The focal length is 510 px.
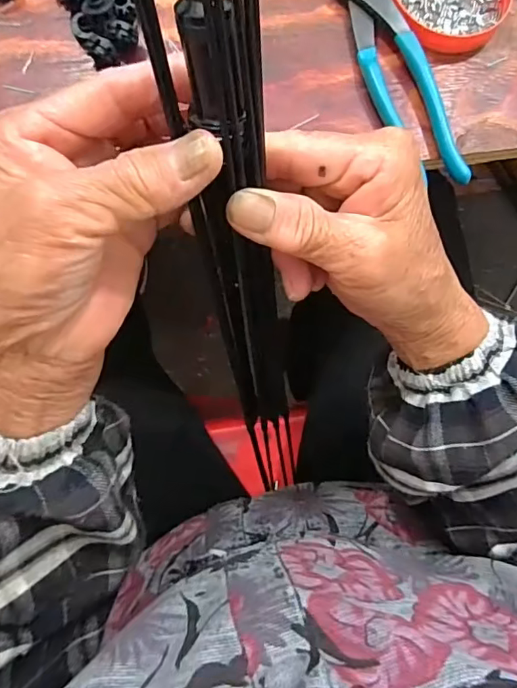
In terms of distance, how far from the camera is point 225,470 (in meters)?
0.553

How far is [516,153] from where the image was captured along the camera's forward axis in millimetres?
306

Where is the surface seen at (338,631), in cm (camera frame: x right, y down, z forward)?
(3.3, 11.2, 21.5)

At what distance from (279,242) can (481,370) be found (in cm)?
12.2

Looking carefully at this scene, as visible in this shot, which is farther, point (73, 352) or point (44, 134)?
point (73, 352)

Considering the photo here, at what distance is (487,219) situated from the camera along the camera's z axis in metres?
1.115

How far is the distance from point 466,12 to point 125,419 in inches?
13.12

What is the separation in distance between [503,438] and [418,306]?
74 mm

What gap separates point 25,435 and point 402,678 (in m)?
0.166

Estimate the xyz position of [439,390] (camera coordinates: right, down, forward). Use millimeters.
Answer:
(91, 23, 255)

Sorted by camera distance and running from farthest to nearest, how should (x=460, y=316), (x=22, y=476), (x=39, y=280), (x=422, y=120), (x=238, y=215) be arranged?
1. (x=422, y=120)
2. (x=460, y=316)
3. (x=22, y=476)
4. (x=238, y=215)
5. (x=39, y=280)

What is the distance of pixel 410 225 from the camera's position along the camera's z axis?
201 millimetres

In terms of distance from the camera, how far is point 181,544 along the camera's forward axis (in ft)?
1.264

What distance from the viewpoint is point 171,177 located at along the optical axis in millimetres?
172

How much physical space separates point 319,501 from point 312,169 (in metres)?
0.259

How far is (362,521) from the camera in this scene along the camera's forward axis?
14.23 inches

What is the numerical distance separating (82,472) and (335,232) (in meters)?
0.140

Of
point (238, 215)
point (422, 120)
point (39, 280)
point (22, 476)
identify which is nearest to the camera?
point (39, 280)

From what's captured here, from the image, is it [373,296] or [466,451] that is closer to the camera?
[373,296]

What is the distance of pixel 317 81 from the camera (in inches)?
12.28

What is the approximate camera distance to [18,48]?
1.034ft

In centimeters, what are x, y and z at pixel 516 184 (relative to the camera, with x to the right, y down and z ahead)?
(60.7, -37.3, 111.8)

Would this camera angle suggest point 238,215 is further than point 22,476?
No
